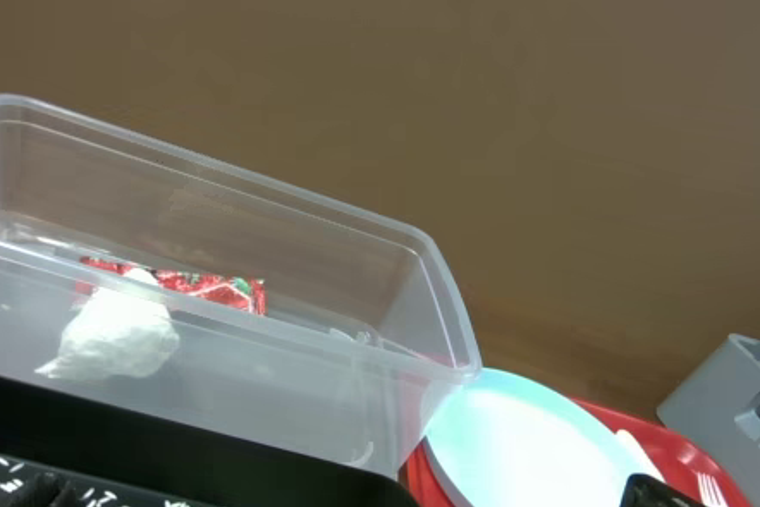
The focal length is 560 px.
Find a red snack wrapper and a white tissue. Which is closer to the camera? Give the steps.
Red snack wrapper: at (238, 293), depth: about 41.9 cm
White tissue: at (119, 339), depth: about 25.7 cm
Depths: 25.7 < 41.9
Answer: white tissue
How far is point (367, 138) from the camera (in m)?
0.567
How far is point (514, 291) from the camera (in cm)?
66.2
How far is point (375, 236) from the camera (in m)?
0.418
